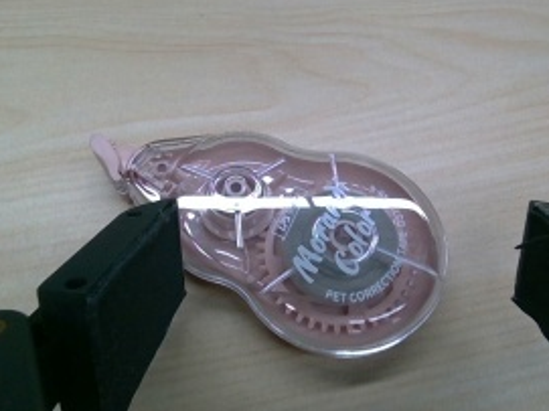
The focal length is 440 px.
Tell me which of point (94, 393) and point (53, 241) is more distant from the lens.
point (53, 241)
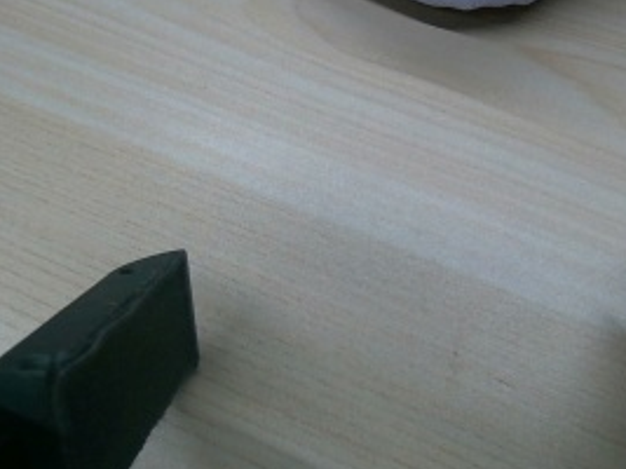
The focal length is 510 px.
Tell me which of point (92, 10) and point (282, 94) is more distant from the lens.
point (92, 10)
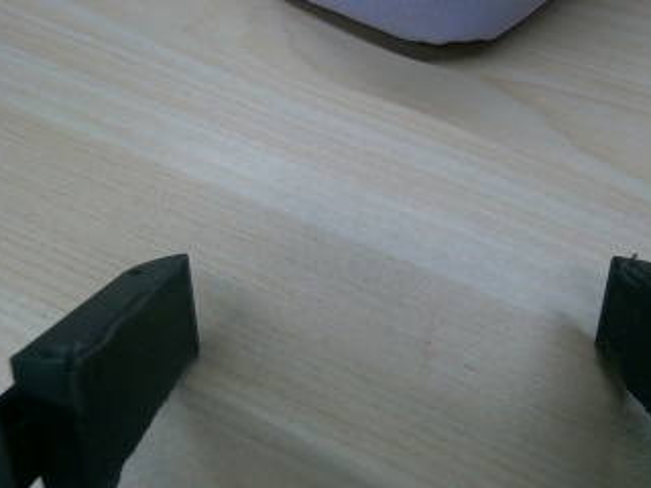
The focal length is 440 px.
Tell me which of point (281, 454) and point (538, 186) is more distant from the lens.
point (538, 186)
